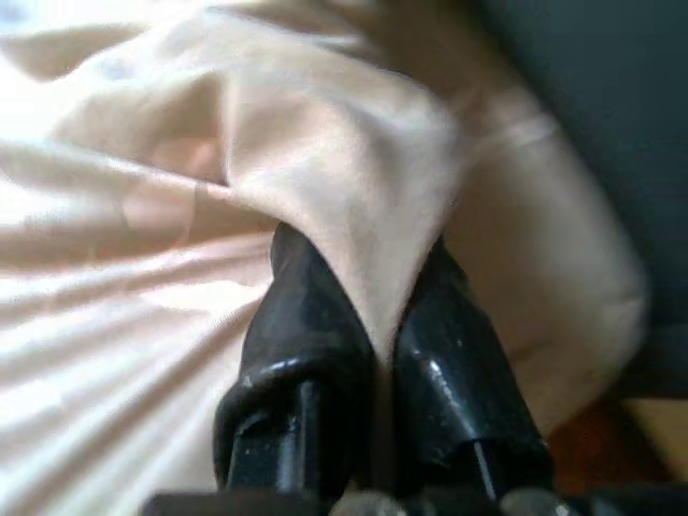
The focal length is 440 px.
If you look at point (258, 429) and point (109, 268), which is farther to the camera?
point (109, 268)

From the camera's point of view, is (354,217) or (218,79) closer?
(354,217)

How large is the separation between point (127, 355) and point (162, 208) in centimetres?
3.4

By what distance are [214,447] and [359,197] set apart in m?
0.04

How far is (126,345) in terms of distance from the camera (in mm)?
98

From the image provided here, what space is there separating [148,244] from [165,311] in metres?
0.02

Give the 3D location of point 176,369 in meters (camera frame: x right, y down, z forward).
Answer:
(-0.036, 0.026, 0.096)

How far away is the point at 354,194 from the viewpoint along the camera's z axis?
6.6 centimetres

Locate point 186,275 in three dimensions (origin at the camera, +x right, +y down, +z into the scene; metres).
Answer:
(-0.037, 0.005, 0.102)

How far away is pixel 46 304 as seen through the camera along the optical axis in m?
0.10

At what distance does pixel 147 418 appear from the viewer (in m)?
0.09

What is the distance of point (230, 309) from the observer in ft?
0.33

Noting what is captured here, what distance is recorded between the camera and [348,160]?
70mm

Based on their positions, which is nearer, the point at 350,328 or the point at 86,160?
the point at 350,328

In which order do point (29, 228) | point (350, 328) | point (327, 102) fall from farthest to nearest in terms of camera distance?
point (29, 228)
point (327, 102)
point (350, 328)

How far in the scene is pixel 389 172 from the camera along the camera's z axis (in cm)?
6.9

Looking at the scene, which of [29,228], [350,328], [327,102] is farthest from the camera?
[29,228]

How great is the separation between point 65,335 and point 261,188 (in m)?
0.06

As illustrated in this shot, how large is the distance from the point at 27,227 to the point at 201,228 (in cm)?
3.9

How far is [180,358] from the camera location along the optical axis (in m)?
0.10

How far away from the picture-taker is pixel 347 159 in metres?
0.07

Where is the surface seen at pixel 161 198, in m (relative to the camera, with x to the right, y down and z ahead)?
(-0.041, -0.013, 0.099)
